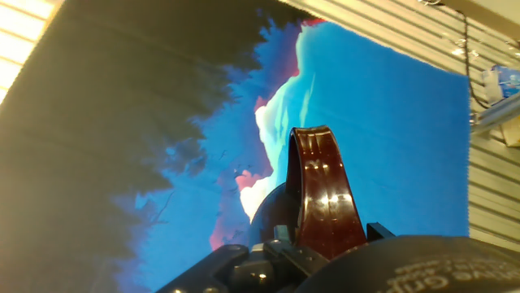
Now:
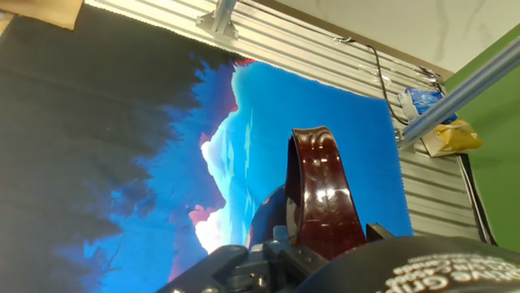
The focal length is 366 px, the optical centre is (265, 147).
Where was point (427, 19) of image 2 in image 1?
out of view
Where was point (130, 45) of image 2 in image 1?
out of view
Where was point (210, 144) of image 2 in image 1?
[266, 109]
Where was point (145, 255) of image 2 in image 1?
[191, 213]
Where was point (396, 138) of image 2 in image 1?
[471, 122]
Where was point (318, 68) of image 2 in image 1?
[394, 34]
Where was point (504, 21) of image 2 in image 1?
out of view
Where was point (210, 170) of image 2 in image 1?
[261, 136]
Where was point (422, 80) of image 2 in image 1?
[515, 57]
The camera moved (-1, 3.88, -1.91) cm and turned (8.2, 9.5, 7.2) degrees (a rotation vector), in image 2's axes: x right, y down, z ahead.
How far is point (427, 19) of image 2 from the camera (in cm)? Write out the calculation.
Match in image 1: out of view, so can't triangulate
Estimated depth ≈ 126.5 cm
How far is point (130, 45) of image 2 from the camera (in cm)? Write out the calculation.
Match in image 1: out of view, so can't triangulate
Estimated depth ≈ 72.4 cm
